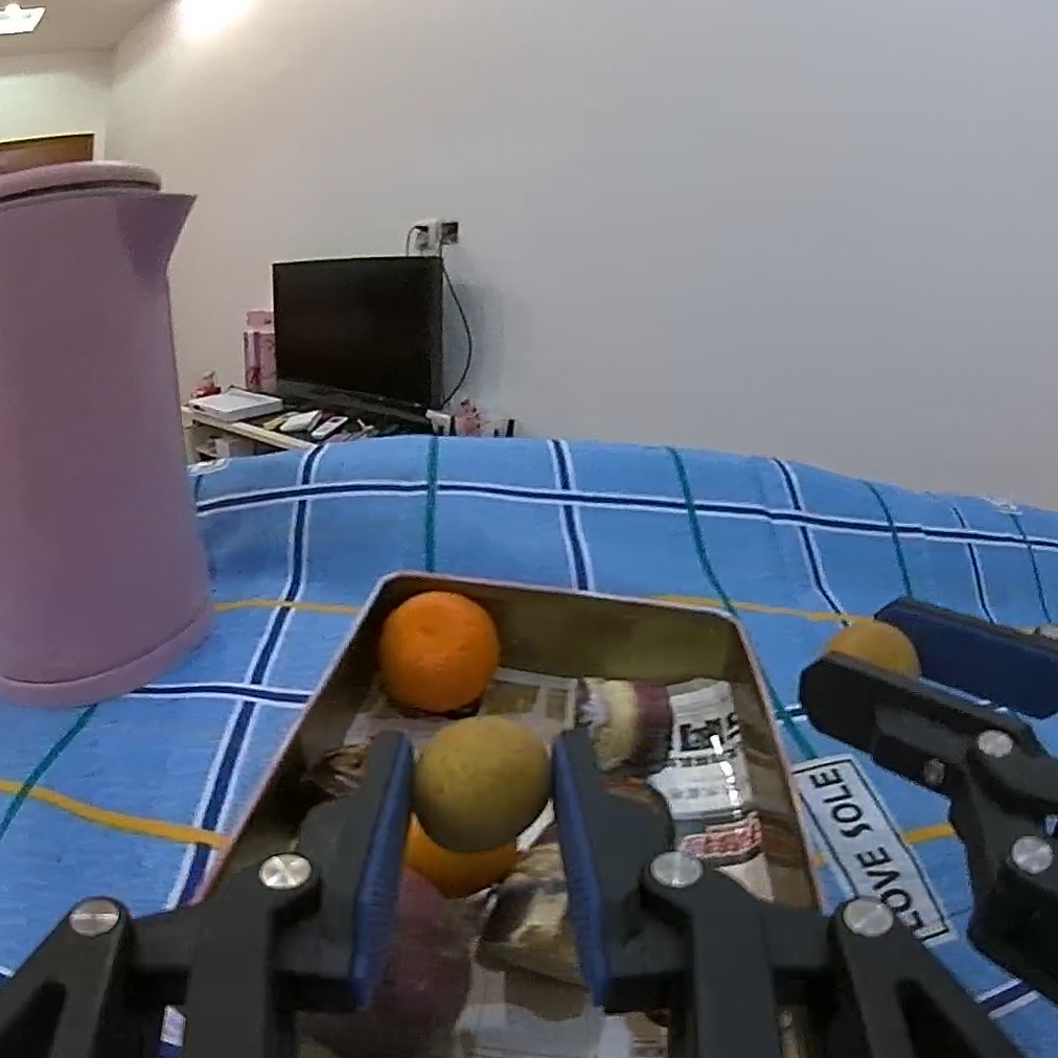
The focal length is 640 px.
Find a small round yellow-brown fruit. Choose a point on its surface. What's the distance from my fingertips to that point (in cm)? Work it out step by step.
Where the fingertips would meet: pixel (481, 755), depth ≈ 13.1 cm
Small round yellow-brown fruit: pixel (485, 777), depth ≈ 10.9 cm
Ahead = object depth − fingertip depth = 10.9 − 13.1 = -2.2 cm
Right of the fingertips ≈ 0.1 cm
Down from the fingertips ≈ -0.2 cm
Straight-line distance = √(ahead² + right² + down²) = √((-2.2)² + 0.1² + (-0.2)²) = 2.2 cm
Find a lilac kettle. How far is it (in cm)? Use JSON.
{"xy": [26, 343], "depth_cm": 18.3}
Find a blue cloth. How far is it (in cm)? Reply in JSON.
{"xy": [38, 796], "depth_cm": 18.7}
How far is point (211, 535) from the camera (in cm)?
36.5
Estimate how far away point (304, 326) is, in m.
1.94
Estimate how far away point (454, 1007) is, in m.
0.12
